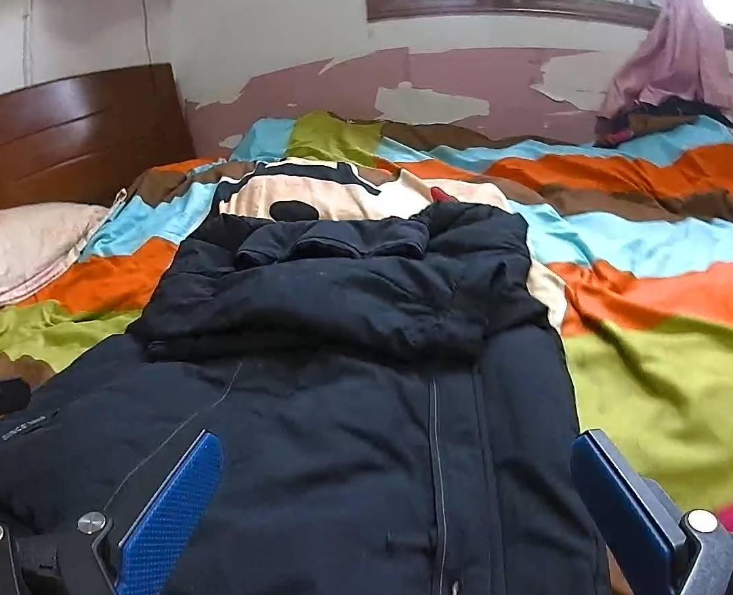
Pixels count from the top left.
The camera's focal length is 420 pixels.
Q1. How far does pixel (x=335, y=177) lie from the point of view of this shot (mm)?
A1. About 782 mm.

Q2. Please tell me whether pixel (x=689, y=51) or pixel (x=176, y=92) is farther from the camera.
A2. Pixel (x=176, y=92).

Q3. For pixel (x=218, y=36) and pixel (x=437, y=160), whose distance to the camera is larger?
A3. Pixel (x=218, y=36).

Q4. Next: pixel (x=430, y=214) or pixel (x=284, y=112), which is closer to the camera?
A4. Pixel (x=430, y=214).

Q5. In three-dimensional space, how far apart are pixel (x=437, y=160) and pixel (x=284, y=112) (mm)?
A5. About 769 mm.

Q6. what's the real distance pixel (x=218, y=36) to pixel (x=430, y=214)
I need it in mm.
A6. About 1384 mm.

